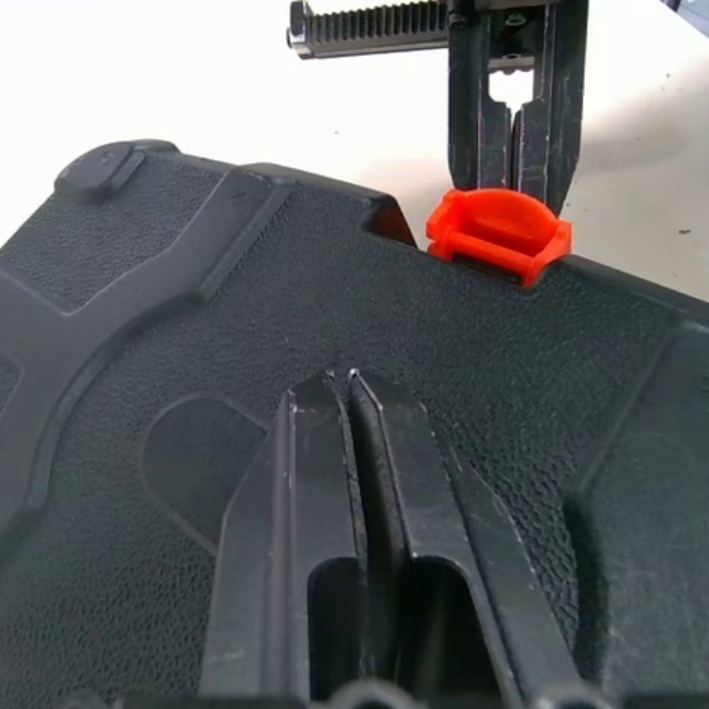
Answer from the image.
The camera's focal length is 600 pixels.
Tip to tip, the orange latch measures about 2.7 centimeters.
